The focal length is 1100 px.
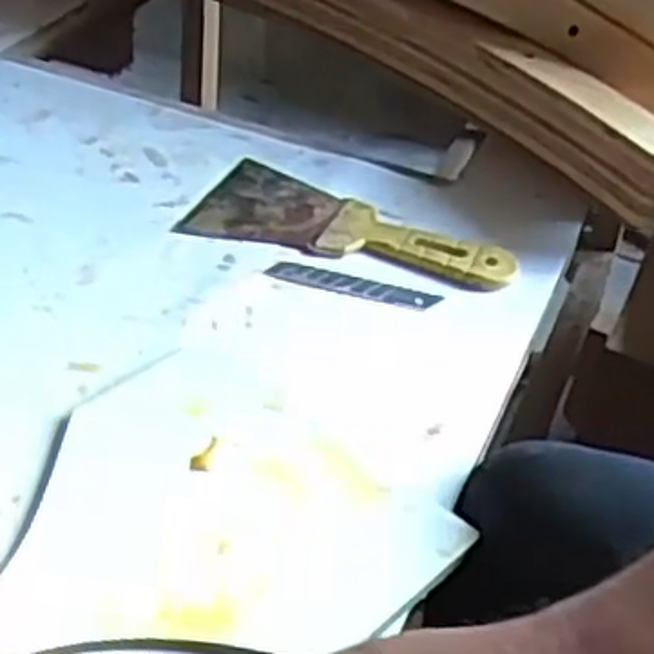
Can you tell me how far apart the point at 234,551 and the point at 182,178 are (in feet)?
1.039

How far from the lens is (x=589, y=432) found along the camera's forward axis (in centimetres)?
102.3

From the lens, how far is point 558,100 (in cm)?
68.6

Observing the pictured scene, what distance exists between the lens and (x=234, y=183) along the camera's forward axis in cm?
71.4

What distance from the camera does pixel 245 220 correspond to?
67.7 cm

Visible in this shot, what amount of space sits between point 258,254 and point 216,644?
0.890 ft

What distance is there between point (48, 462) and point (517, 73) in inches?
15.70

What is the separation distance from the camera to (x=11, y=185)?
69.3 cm

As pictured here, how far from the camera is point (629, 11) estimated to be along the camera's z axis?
0.713 metres

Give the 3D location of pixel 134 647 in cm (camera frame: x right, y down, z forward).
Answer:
(-7.4, 12.4, 43.3)

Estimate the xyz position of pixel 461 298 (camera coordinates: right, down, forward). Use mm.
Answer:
(78, -17, 636)

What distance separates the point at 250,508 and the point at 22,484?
103 mm

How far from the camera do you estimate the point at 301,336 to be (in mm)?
601

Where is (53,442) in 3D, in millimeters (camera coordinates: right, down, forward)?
(-126, 53, 513)

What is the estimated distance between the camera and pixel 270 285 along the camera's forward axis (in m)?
0.629

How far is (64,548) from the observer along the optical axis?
0.467 meters

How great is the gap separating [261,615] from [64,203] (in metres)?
0.332

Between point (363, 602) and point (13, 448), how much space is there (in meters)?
0.179
